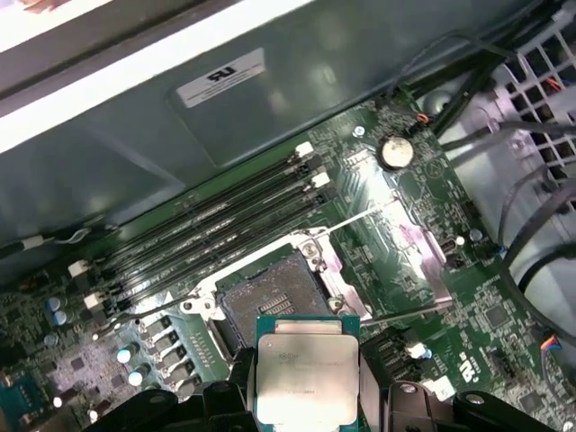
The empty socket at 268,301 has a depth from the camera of 22.0 centimetres.
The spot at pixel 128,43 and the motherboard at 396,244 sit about 19.3 centimetres from each other.
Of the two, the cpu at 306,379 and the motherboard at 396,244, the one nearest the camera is the cpu.
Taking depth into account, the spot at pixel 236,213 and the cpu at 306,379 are 10.9 centimetres apart.
